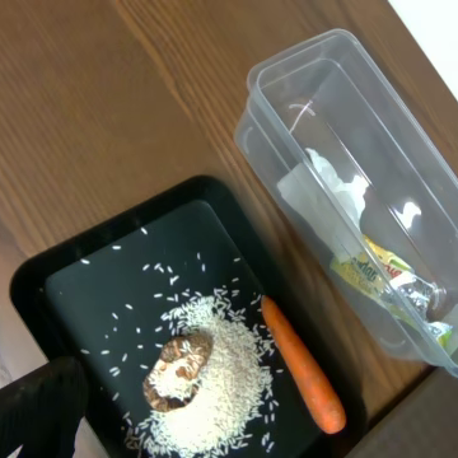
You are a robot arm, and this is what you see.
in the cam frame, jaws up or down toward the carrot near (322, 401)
Down.
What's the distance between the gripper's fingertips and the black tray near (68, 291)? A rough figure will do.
30 centimetres.
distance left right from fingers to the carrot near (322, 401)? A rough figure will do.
4 centimetres right.
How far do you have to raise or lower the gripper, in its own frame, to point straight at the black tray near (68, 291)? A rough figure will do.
12 centimetres down.
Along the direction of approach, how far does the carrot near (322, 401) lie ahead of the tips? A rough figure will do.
19 centimetres.
